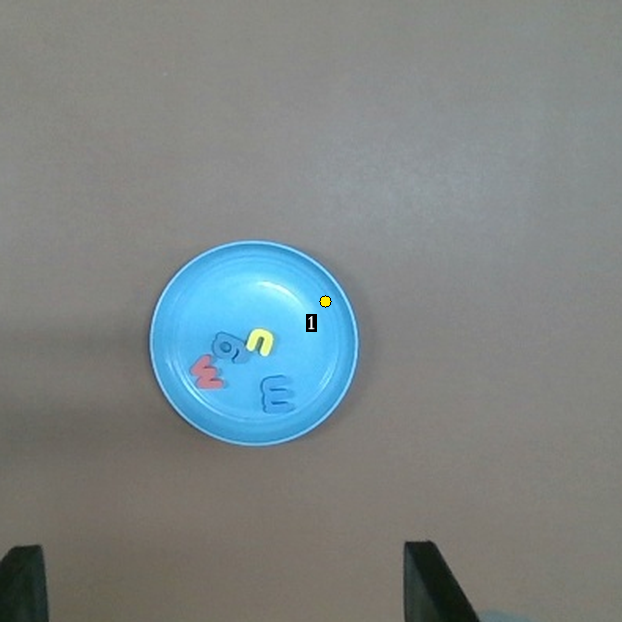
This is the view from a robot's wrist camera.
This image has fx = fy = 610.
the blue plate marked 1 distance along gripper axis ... 427 millimeters
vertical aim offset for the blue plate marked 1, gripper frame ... Up: 38 millimeters
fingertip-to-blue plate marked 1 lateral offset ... Right: 71 millimeters
